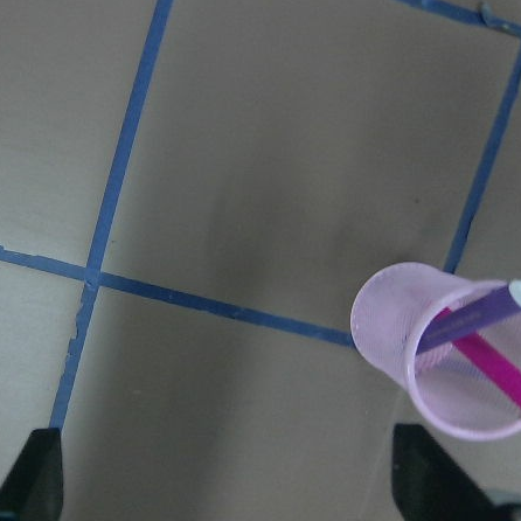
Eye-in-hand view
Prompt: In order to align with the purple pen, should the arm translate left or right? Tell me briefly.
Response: Right, that's it.

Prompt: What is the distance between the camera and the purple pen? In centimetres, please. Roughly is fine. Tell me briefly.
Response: Maybe 27cm.

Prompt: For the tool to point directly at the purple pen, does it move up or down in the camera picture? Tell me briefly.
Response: Camera frame says up.

